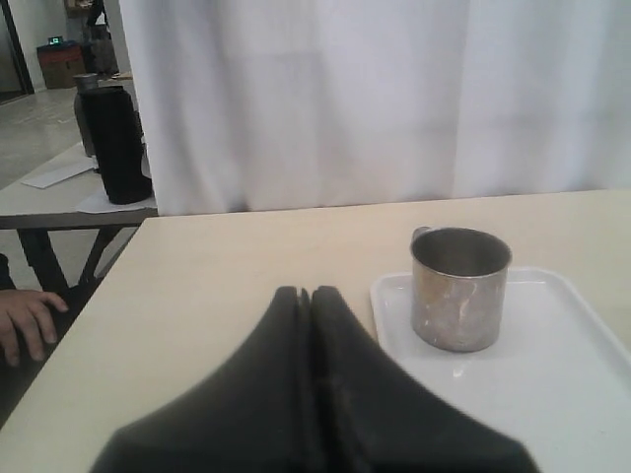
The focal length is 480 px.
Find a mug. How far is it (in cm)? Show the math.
Position in the image: (460, 263)
Edge pixels: (445, 349), (464, 229)
Size in pixels = √((464 − 445)² + (349 − 229)²) = 121 px
Physical size ≈ 11.3 cm
Distance = focal length × physical size / size in pixels = 480 × 11.3 / 121 = 44.8 cm
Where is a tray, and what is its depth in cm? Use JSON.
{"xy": [550, 384], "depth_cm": 39.1}
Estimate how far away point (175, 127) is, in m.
0.686
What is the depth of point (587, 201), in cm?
69.5
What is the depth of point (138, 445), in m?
0.051
